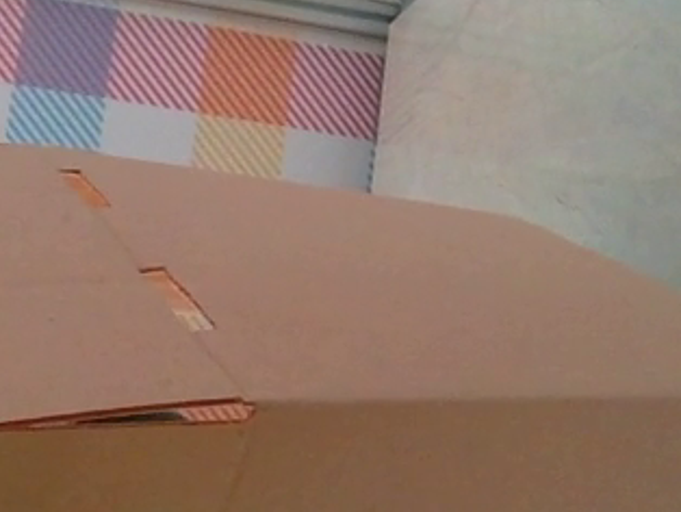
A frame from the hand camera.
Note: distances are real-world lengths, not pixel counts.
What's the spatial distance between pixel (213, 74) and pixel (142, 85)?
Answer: Estimated: 7.0 cm.
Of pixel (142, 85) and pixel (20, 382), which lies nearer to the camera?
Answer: Pixel (20, 382), by the look of it.
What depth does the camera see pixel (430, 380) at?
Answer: That's 12.2 cm.
